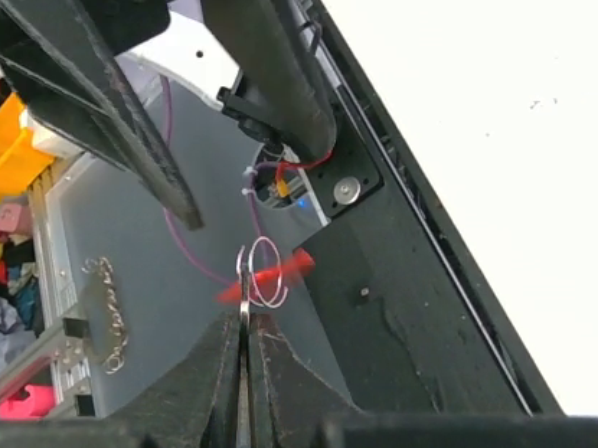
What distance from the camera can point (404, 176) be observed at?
0.561 m

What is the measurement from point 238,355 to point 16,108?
0.962 metres

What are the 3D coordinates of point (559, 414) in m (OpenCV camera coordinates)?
(0.193, 0.142, 0.428)

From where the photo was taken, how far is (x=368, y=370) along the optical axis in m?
0.522

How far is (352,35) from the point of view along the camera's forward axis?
64.5cm

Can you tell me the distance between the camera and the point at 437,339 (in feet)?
1.618

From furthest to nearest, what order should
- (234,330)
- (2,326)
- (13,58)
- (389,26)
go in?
(2,326) → (389,26) → (13,58) → (234,330)

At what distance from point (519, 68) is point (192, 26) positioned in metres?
0.288

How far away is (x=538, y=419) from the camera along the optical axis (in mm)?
35

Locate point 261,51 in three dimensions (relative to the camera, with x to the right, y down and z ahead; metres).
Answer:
(-0.011, -0.051, 0.171)

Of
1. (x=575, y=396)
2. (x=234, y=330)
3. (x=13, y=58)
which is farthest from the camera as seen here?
(x=575, y=396)

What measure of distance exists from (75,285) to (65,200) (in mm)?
162

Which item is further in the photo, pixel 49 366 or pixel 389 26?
pixel 49 366

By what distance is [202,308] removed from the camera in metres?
0.669

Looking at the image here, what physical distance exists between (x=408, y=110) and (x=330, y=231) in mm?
142

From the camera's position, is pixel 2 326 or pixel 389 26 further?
pixel 2 326

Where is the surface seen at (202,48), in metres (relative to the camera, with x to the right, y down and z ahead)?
(-0.084, -0.151, 0.490)

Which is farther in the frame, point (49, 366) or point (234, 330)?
point (49, 366)

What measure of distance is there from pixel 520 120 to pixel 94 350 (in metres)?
0.606

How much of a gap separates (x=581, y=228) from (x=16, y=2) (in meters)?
0.433

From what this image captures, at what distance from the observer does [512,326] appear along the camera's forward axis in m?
0.464

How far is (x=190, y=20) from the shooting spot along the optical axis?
1.601 feet

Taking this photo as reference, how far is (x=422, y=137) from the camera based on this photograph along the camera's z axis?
21.95 inches
